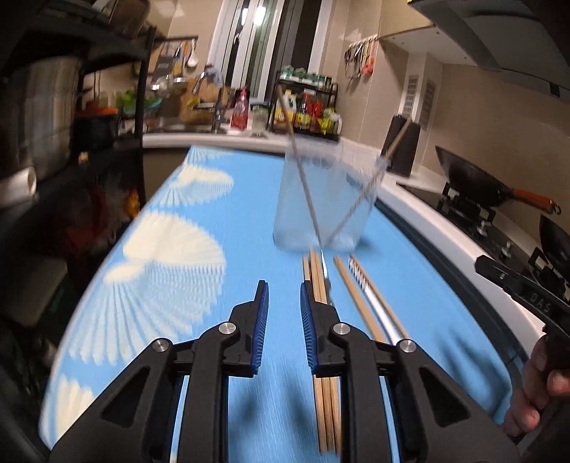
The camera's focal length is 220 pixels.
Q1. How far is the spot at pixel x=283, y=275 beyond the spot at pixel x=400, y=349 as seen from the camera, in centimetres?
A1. ~20.9 centimetres.

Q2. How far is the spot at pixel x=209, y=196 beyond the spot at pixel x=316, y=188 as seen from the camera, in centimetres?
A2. ~13.3 centimetres.

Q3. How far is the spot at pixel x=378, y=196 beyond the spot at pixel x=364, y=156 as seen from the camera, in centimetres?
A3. ~30.5 centimetres.

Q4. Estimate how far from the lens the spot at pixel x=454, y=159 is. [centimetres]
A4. ~45.6 centimetres.

